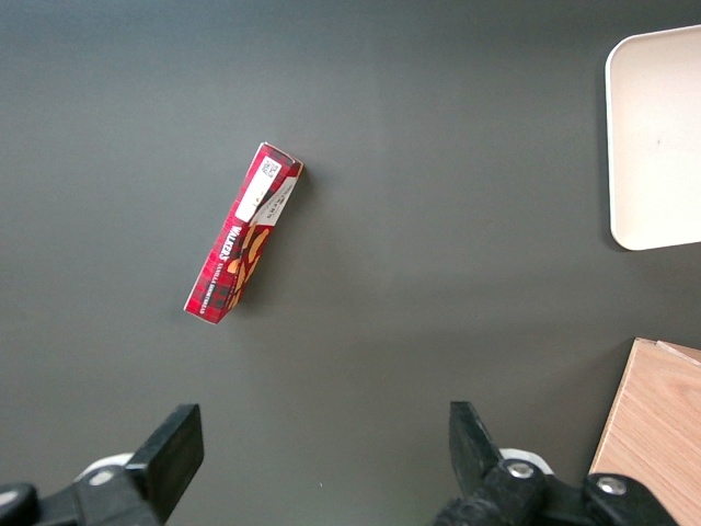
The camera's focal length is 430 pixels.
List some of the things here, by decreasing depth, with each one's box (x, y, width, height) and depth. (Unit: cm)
- white plastic tray: [606, 25, 95, 225], 53.4 cm
- red cookie box: [184, 142, 119, 181], 44.9 cm

